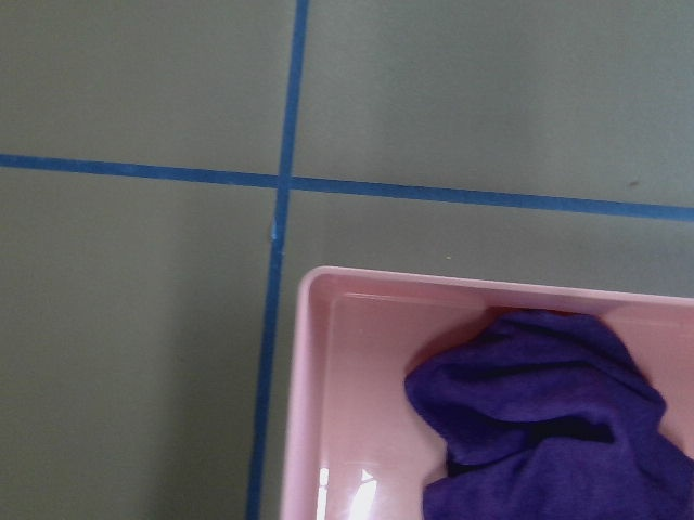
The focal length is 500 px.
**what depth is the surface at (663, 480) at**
0.328 metres

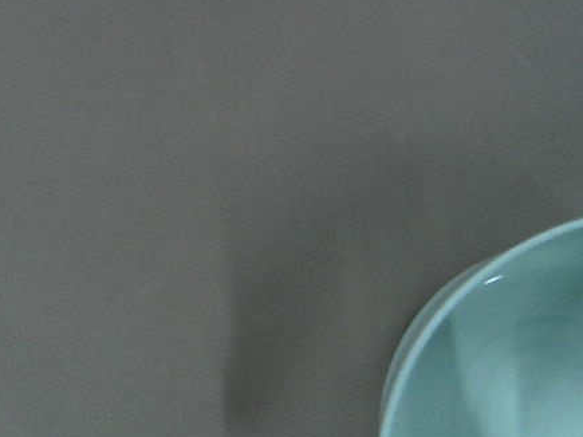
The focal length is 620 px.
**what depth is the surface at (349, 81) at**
0.176 metres

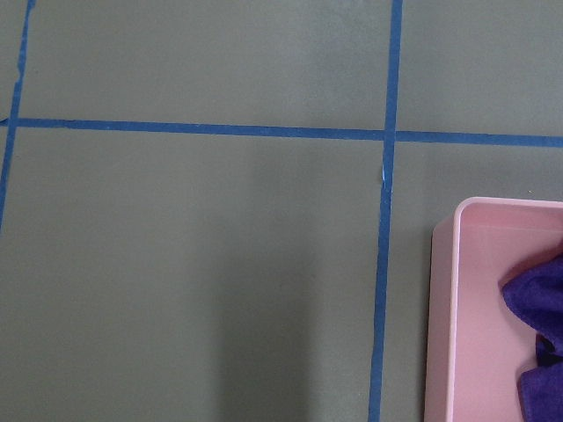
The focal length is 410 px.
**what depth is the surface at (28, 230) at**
0.428 metres

